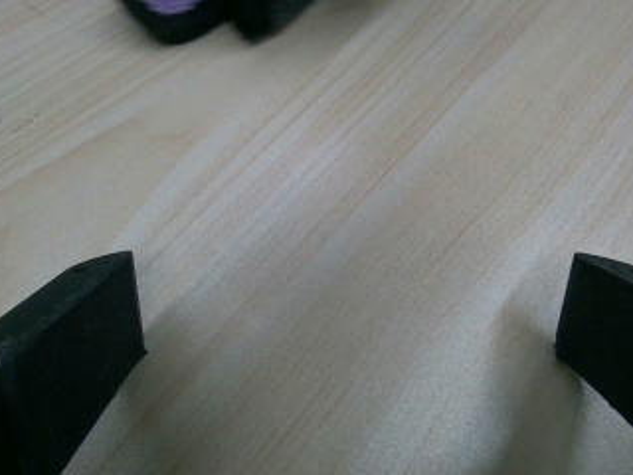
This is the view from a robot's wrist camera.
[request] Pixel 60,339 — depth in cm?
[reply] 6.0 cm
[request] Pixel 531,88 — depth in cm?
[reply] 13.4 cm
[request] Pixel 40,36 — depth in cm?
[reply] 14.2 cm
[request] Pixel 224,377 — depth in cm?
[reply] 9.3 cm
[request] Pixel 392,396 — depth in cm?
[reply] 9.2 cm
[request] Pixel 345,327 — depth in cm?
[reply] 9.8 cm
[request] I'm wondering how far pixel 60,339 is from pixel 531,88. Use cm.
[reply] 14.1 cm
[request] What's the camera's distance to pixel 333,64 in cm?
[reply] 13.7 cm
